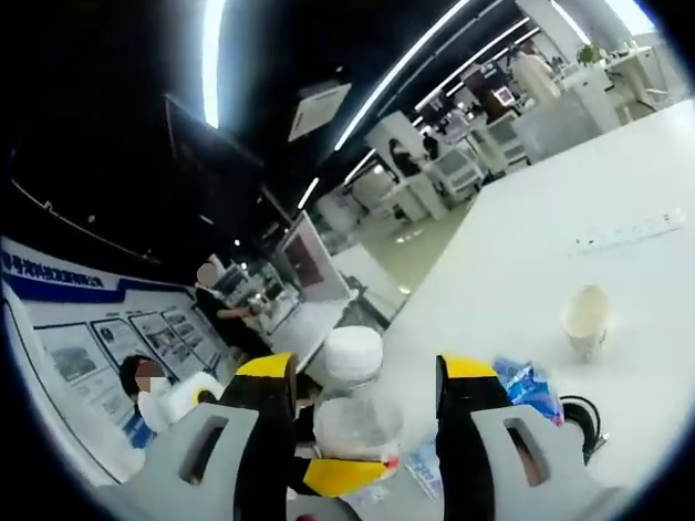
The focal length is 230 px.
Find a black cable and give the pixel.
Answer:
(580,419)

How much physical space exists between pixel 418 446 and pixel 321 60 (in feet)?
10.775

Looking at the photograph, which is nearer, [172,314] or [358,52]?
[358,52]

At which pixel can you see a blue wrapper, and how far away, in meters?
(530,386), 0.170 meters

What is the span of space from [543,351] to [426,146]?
9.216 ft

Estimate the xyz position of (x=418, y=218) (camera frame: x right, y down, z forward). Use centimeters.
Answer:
(141.0, -83.1, 444.1)

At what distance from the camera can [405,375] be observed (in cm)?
43.2

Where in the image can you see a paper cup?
(585, 318)

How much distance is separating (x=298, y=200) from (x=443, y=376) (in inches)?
211.53

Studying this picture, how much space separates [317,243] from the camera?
1.949ft

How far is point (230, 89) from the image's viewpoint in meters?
1.645

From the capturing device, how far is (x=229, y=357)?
374.6 cm

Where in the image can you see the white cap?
[354,353]

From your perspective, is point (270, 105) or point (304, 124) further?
point (304, 124)

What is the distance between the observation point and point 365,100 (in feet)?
12.015

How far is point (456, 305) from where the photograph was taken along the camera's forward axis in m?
0.494

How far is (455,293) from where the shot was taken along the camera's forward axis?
0.535 meters

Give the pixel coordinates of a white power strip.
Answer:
[630, 231]

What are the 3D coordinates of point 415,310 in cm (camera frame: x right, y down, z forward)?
(18.6, 13.8, 61.6)

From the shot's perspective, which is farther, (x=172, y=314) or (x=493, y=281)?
(x=172, y=314)

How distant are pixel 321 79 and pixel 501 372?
3442 millimetres

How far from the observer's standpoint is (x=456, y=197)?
116.67 inches
